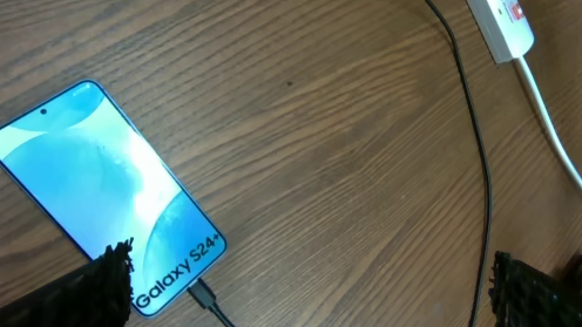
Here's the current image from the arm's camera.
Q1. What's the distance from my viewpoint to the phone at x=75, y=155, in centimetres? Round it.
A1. 25 centimetres

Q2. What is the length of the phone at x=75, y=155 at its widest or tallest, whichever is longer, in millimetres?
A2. 156 millimetres

